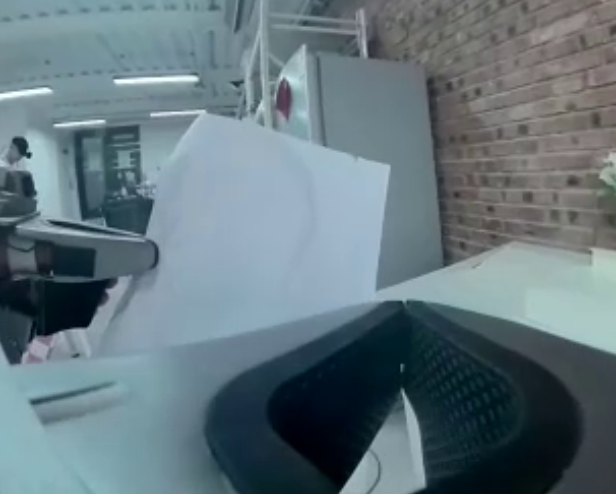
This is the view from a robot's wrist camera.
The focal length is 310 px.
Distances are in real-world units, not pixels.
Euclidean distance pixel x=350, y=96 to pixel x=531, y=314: 91.5 centimeters
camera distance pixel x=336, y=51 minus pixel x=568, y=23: 117.2 centimeters
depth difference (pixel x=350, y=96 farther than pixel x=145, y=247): 78.3 centimeters
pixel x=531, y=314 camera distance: 51.2 centimeters
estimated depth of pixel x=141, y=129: 521.0 centimeters
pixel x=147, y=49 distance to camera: 364.8 centimeters
